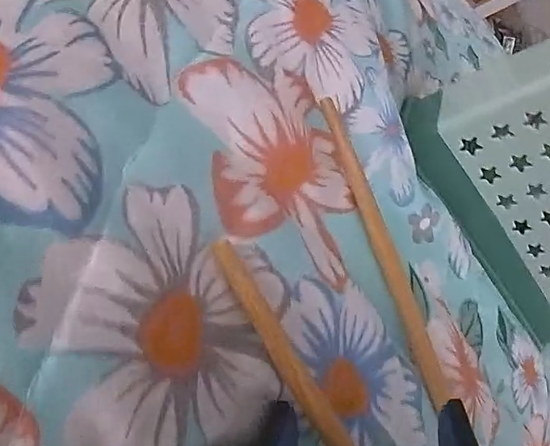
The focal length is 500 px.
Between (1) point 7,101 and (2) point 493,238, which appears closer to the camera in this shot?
(1) point 7,101

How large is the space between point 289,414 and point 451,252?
0.442ft

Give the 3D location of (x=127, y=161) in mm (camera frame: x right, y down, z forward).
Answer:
(-31, -13, 101)

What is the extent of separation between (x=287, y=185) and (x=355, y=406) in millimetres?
63

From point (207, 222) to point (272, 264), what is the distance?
0.02 metres

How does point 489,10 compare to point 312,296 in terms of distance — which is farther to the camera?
point 489,10

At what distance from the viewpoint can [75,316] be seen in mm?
83

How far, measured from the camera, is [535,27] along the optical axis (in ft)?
6.13

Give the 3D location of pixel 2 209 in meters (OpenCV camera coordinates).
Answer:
(-0.049, -0.004, 0.079)

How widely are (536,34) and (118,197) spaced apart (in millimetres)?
2260

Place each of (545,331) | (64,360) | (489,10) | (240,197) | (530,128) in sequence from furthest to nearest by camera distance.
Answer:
(489,10) > (545,331) > (530,128) > (240,197) > (64,360)

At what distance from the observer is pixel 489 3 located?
0.89 m

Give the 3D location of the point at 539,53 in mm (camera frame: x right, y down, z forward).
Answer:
(115, -82, 194)

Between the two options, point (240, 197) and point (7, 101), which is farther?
point (240, 197)

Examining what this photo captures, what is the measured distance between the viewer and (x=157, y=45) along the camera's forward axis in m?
0.12

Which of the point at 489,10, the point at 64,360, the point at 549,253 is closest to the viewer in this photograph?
the point at 64,360

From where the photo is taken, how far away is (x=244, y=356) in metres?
0.11

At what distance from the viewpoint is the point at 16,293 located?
0.251 feet

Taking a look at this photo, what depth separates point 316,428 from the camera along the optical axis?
114 mm

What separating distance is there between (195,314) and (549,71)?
6.77 inches

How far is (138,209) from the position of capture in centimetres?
10.0

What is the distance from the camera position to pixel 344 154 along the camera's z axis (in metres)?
0.16
